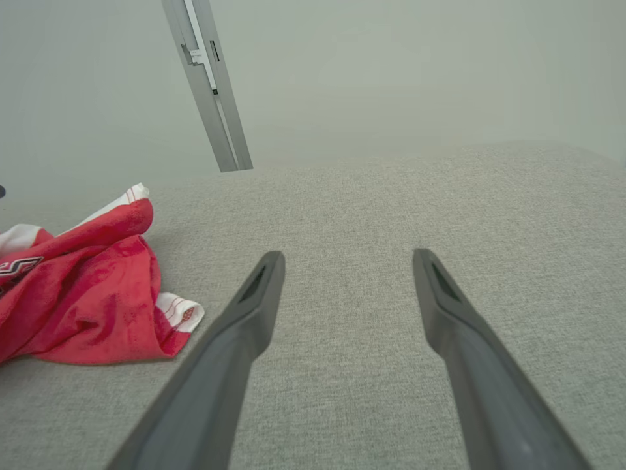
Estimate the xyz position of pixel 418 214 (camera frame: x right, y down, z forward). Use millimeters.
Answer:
(95, -18, 283)

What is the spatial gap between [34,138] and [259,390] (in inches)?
33.16

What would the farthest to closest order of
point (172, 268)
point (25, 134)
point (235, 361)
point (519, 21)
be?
point (25, 134) > point (519, 21) > point (172, 268) > point (235, 361)

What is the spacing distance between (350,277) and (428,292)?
0.473 feet

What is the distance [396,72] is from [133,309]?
0.62 m

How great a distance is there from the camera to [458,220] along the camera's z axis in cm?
26.8

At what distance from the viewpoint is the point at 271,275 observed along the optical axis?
9.6 centimetres

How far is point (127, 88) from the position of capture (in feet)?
2.15

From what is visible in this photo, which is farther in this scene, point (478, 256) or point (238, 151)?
point (238, 151)

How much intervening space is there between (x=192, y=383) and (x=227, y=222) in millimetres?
257

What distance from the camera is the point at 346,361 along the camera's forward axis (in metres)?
0.18

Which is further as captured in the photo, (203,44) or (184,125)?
(184,125)

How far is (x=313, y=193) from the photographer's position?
33.9cm

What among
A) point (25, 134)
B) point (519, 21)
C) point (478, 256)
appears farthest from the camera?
point (25, 134)

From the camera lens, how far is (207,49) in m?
0.61

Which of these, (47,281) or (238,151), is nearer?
(47,281)

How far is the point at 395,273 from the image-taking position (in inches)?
8.99

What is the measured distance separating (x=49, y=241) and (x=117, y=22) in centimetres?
56.0

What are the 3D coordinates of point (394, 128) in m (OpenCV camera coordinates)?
(0.177, -0.231, 0.686)

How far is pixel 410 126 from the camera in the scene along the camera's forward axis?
682 mm

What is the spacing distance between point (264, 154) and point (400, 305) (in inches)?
23.42

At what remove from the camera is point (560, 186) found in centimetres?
29.7

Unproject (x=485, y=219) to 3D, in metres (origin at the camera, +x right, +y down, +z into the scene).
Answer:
(0.148, -0.013, 0.265)
